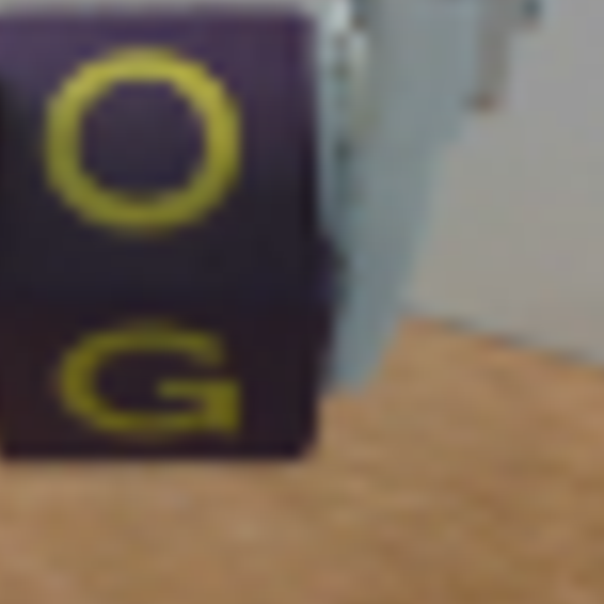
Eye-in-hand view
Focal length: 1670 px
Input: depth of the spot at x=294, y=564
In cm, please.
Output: 44.1 cm
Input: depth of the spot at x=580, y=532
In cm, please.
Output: 45.5 cm
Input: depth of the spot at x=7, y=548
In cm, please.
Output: 43.8 cm
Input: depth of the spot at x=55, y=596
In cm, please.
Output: 42.9 cm
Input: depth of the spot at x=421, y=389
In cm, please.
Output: 48.5 cm
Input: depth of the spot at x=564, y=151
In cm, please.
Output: 45.1 cm
